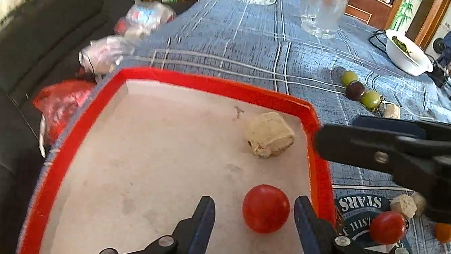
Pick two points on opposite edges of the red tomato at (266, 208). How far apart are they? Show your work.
Actual size: about 3.2 cm
Endpoints: (266, 184), (266, 233)
Size in the image = 233 - 184 = 49 px
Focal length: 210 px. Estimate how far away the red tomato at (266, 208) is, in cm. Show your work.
Distance = focal length * actual size / size in the image = 210 * 3.2 / 49 = 13.7 cm
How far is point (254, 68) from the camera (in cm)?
25.0
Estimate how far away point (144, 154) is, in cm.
15.3
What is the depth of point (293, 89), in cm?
24.5
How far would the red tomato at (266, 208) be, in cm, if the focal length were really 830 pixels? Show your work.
Distance = focal length * actual size / size in the image = 830 * 3.2 / 49 = 54.2 cm
